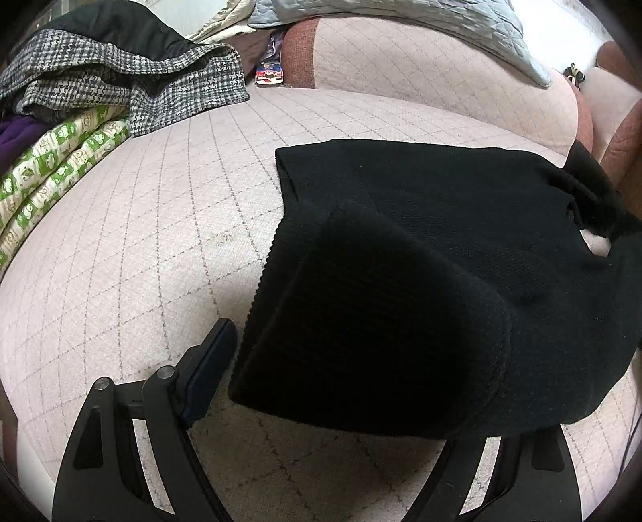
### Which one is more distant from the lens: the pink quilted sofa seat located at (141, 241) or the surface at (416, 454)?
the pink quilted sofa seat located at (141, 241)

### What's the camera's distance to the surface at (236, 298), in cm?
12.7cm

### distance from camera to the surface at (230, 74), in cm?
37.6cm

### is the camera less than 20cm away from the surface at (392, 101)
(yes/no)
no

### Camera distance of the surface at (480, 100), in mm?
335mm

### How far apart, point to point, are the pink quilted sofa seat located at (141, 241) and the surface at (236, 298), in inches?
4.2in

